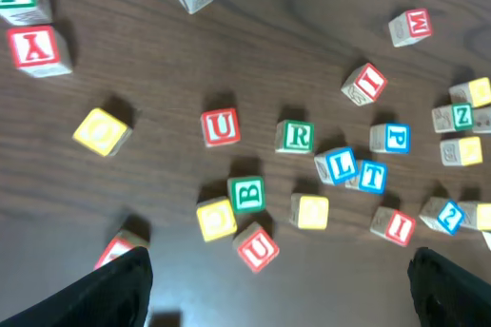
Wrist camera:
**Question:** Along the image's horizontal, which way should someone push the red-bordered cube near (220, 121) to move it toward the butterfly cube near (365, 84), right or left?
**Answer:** right

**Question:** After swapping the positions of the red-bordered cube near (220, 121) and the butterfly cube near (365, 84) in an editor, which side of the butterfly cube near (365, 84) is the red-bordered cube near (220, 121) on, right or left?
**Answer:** right

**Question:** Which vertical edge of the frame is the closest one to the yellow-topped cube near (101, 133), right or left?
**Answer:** left

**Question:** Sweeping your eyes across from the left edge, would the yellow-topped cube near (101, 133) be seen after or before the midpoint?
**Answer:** before

